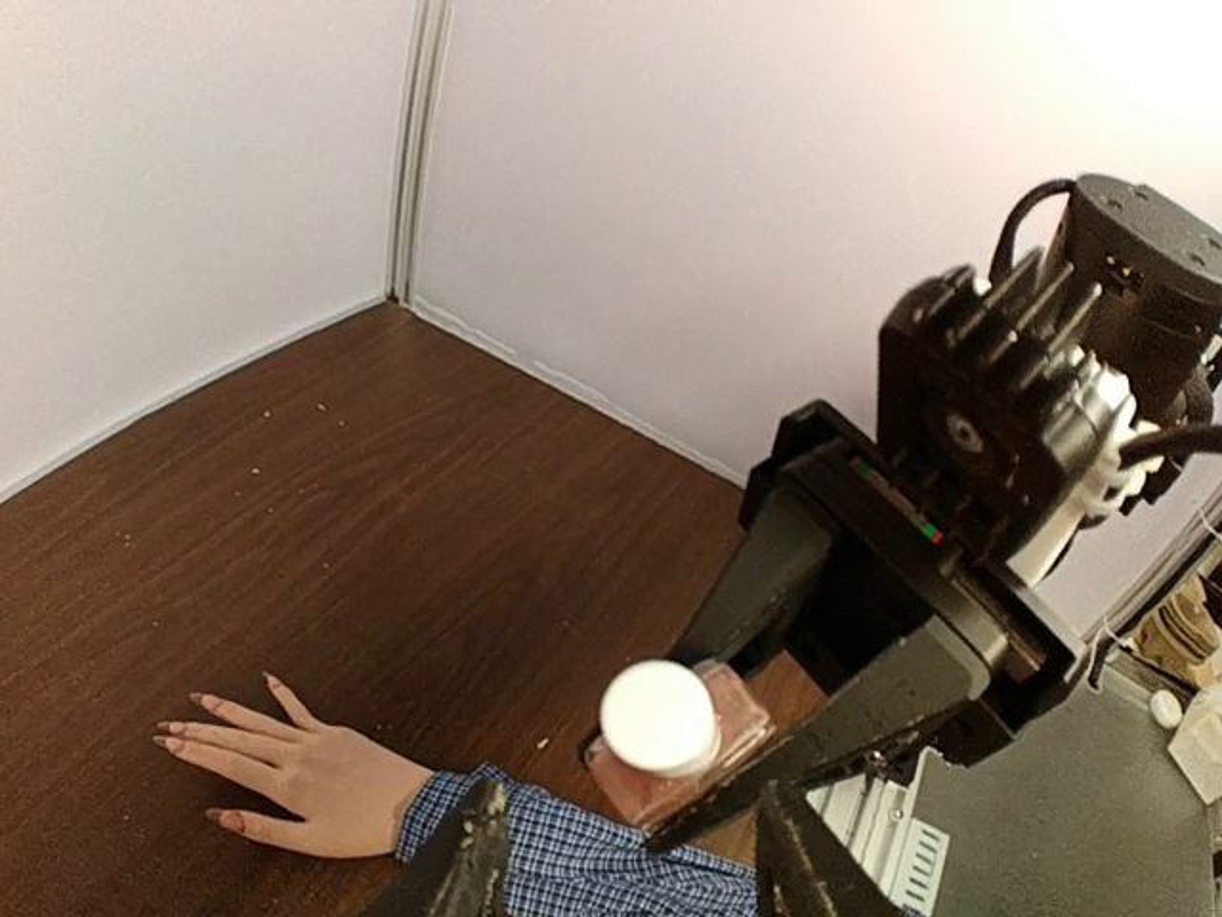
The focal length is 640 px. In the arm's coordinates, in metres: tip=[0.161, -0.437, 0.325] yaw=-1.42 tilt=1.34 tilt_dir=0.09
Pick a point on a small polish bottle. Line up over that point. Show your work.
Small polish bottle: at (676, 725)
Where the gripper would land: (635, 811)
Gap right in the picture: about 0.002 m
Gap up in the picture: about 0.008 m
Picture right, in the arm's axes = (cos(yaw), sin(yaw)) = (cos(-1.42), sin(-1.42)) = (0.150, -0.989)
Picture up, in the arm's axes = (-sin(yaw), cos(yaw)) = (0.989, 0.150)
Move = gap right * picture right + gap up * picture up = 0.002 * (0.150, -0.989) + 0.008 * (0.989, 0.150) = (0.008, -0.001) m
Goal = tip + move = (0.161, -0.437) + (0.008, -0.001) = (0.169, -0.438) m
Distance to move = sqrt(0.008^2 + (-0.001)^2) = 0.008 m
Already lined up (within 0.02 m)? 0.008 < 0.02, so yes
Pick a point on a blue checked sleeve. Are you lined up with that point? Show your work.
Blue checked sleeve: at (583, 864)
Where the gripper would land: (635, 811)
Gap right in the picture: about 0.038 m (as if seen from straight overhead; perspective puts the point's pixel left of the landing spot)
Gap up in the picture: about 0.076 m (as if seen from straight overhead; perspective puts the point's pixel below the landing spot)
Picture right, in the arm's axes = (cos(yaw), sin(yaw)) = (cos(-1.42), sin(-1.42)) = (0.150, -0.989)
Picture up, in the arm's axes = (-sin(yaw), cos(yaw)) = (0.989, 0.150)
Move = gap right * picture right + gap up * picture up = 0.038 * (0.150, -0.989) + 0.076 * (0.989, 0.150) = (0.081, -0.026) m
Goal = tip + move = (0.161, -0.437) + (0.081, -0.026) = (0.242, -0.463) m
Distance to move = sqrt(0.081^2 + (-0.026)^2) = 0.085 m
Lined up (within 0.02 m)? 0.085 >= 0.02, so no
